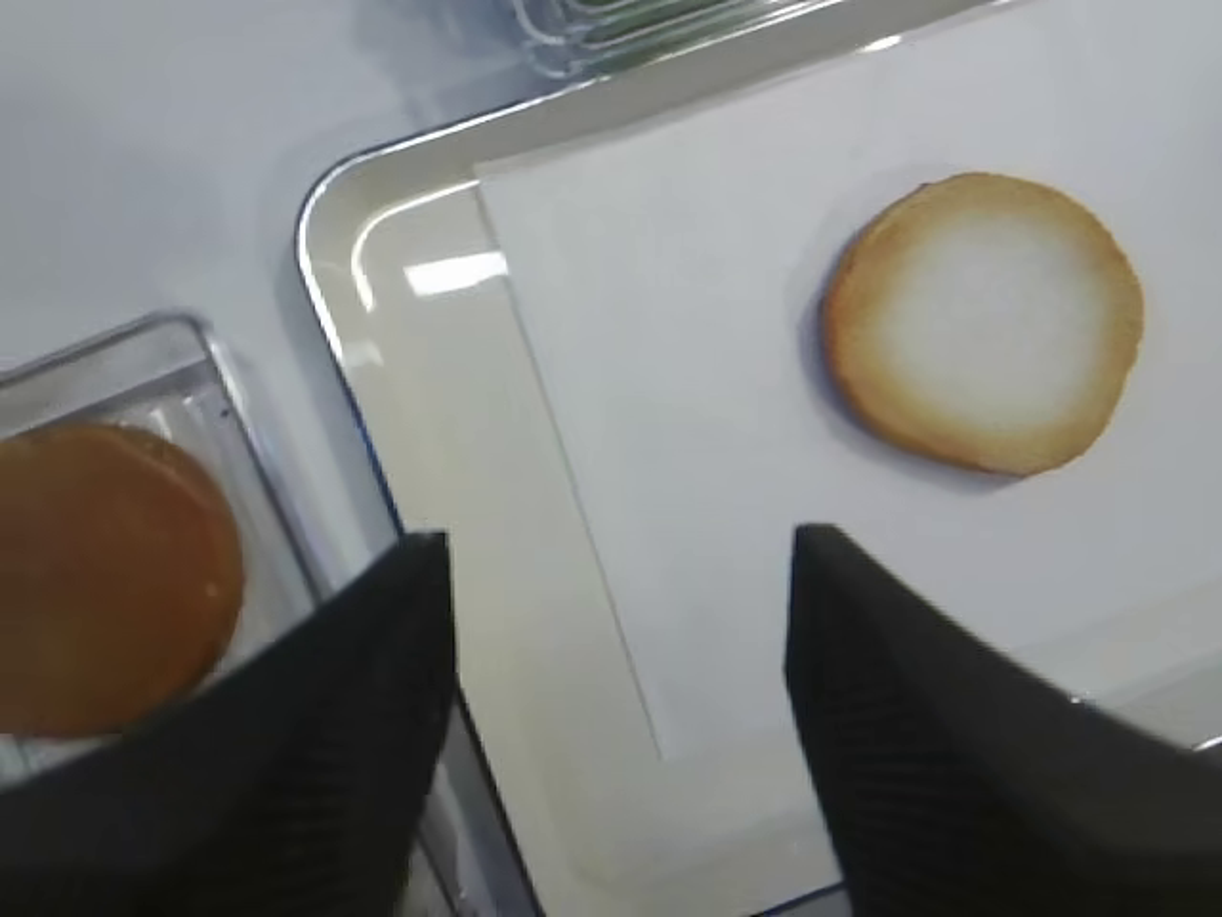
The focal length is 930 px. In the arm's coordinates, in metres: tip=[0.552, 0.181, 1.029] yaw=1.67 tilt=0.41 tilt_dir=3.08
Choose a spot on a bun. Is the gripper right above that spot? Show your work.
Bun: pixel (982, 314)
Where the gripper would land: (574, 519)
Error right in the picture ≈ 0.127 m
Error up in the picture ≈ 0.063 m
Picture right, in the arm's axes = (cos(yaw), sin(yaw)) = (cos(1.67), sin(1.67)) = (-0.099, 0.995)
Picture up, in the arm's axes = (-sin(yaw), cos(yaw)) = (-0.995, -0.099)
Move = error right × picture right + error up × picture up = 0.127 × (-0.099, 0.995) + 0.063 × (-0.995, -0.099) = (-0.075, 0.120) m
New position = tip + move = (0.552, 0.181) + (-0.075, 0.120) = (0.477, 0.301) m
Distance to move = √((-0.075)² + 0.120²) = 0.142 m
Lined up (within 0.02 m)? 0.142 ≥ 0.02, so no
